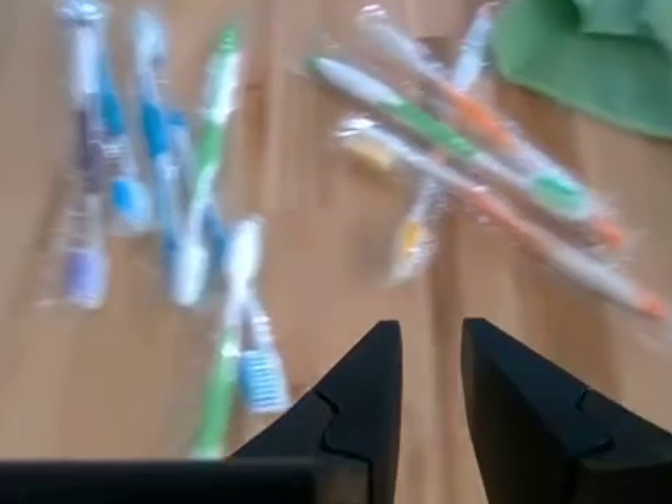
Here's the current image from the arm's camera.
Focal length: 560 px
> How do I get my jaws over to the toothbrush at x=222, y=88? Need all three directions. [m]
To get to the toothbrush at x=222, y=88: 0.107 m to the left, 0.027 m up and 0.239 m forward.
